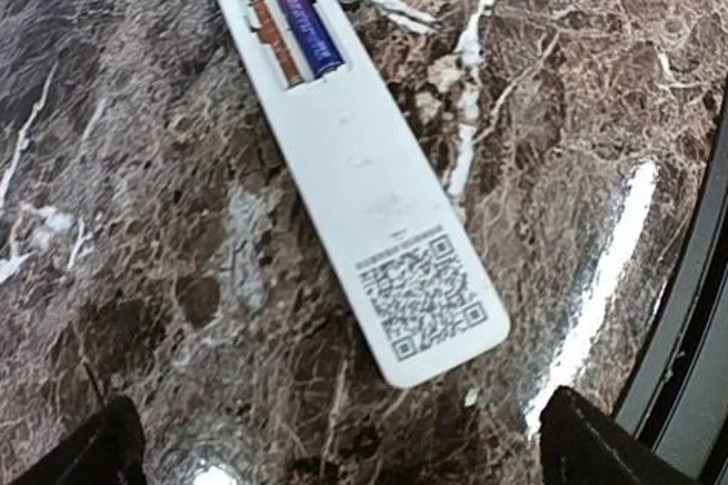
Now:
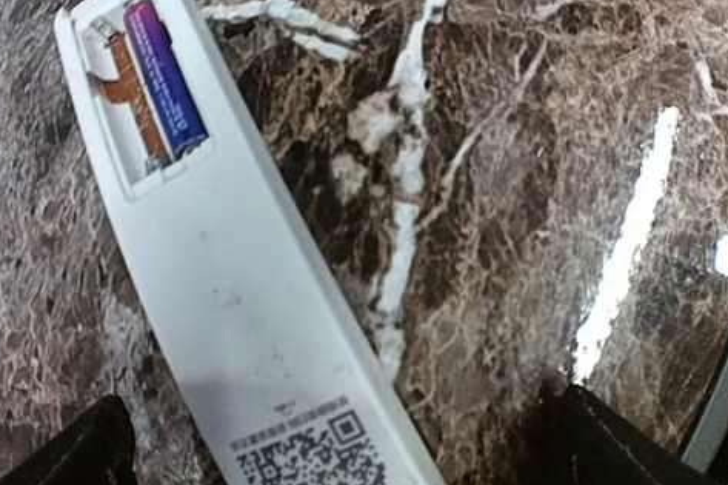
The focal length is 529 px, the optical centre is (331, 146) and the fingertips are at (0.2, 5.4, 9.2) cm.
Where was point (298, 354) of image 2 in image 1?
[409, 197]
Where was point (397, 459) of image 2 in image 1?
[475, 271]
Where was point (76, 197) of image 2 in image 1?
[210, 114]
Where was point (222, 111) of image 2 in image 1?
[354, 47]
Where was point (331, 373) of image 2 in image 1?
[432, 209]
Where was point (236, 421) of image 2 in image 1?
[361, 246]
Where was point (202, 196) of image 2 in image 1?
[340, 98]
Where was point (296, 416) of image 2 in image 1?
[406, 240]
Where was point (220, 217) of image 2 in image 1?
[355, 111]
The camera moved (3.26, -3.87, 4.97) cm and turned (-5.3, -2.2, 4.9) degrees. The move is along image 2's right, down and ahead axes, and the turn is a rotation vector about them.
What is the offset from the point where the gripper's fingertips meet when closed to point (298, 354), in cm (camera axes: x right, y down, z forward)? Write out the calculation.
In image 1: (409, 197)
Lens distortion: small
With the camera's turn undone = (409, 197) rotated by (5.3, 2.2, -4.9) degrees = (432, 140)
Parallax in y = 140 - 354 = -214 px
Pixels from centre = 140 - 146 = -6 px
Depth = (focal length * move down - pixels from centre * move ahead) / parallax = (529 * (-3.87) - (-6) * 4.97) / (-214) = (-2047.23 - (-29.82)) / (-214) = -2017.41 / (-214) = 9.4 cm
Right of the camera ≈ -0.6 cm
Down from the camera ≈ 3.9 cm
From the fingertips = (right, down, depth) - fingertips = (-0.6, 3.9, 9.4) - (0.2, 5.4, 9.2) = (-0.8, -1.5, 0.2) cm
Between the fingers? maybe
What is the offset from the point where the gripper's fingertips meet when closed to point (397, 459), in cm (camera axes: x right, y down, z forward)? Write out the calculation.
In image 1: (475, 271)
Lens distortion: too large to triangulate
Depth ≈ 8.1 cm
Right of the camera ≈ 1.2 cm
Down from the camera ≈ 5.5 cm
From the fingertips = (right, down, depth) - fingertips = (1.2, 5.5, 8.1) - (0.2, 5.4, 9.2) = (1.0, 0.1, -1.1) cm
Between the fingers? yes
